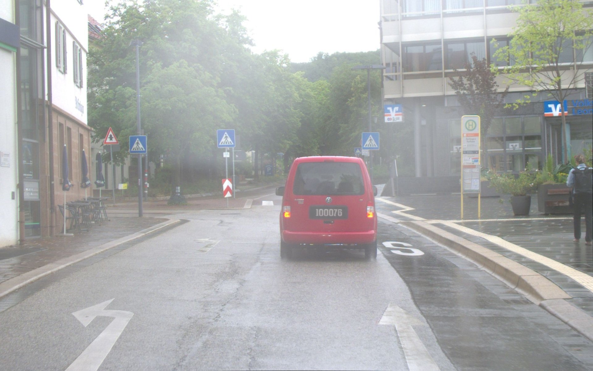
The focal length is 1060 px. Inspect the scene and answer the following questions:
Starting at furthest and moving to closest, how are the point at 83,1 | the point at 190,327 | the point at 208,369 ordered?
the point at 83,1 → the point at 190,327 → the point at 208,369

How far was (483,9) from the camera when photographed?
6180 centimetres

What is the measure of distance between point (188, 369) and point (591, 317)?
4.80m

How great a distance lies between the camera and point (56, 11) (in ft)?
86.8

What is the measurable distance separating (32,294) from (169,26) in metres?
46.2

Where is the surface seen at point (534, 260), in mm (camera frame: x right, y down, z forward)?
(3833, 1249, 16925)

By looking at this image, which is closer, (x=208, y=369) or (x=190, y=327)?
(x=208, y=369)

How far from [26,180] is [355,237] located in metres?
7.95

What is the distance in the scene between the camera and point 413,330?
1034 centimetres

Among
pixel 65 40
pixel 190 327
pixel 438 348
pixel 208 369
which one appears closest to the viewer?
pixel 208 369

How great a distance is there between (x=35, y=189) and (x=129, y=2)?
126 ft

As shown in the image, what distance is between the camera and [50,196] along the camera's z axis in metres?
25.5

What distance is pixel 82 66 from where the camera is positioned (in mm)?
31053

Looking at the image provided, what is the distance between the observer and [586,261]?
655 inches

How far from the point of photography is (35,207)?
2560 cm

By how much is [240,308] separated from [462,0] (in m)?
57.2

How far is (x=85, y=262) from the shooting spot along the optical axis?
1810 cm

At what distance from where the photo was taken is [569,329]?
1057 centimetres

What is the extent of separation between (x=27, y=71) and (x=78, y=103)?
822 cm

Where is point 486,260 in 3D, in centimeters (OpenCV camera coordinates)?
(330, 134, 1820)

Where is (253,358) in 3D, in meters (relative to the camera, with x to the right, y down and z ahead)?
(-0.34, 1.44, 8.71)

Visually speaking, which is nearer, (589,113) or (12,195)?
(12,195)

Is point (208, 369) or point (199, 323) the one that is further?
point (199, 323)
